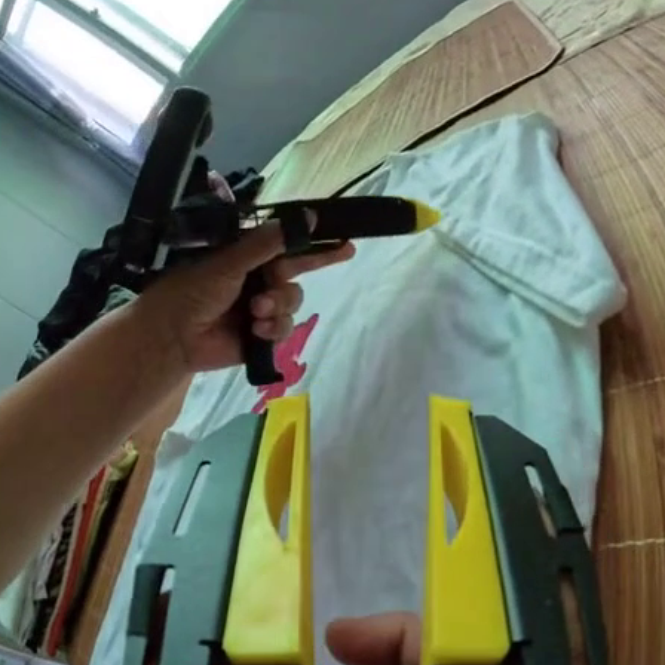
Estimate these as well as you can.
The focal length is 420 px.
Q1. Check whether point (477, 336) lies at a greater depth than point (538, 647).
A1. Yep.

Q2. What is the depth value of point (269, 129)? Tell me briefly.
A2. Point (269, 129) is at a depth of 255.1 cm.

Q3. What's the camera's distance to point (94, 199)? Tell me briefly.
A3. In camera coordinates, point (94, 199) has a depth of 284.7 cm.

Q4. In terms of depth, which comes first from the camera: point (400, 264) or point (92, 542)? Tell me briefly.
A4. Depth-wise, of point (400, 264) and point (92, 542), the nearer is point (400, 264).

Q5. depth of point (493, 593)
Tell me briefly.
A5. The image puts point (493, 593) at a depth of 5.9 cm.

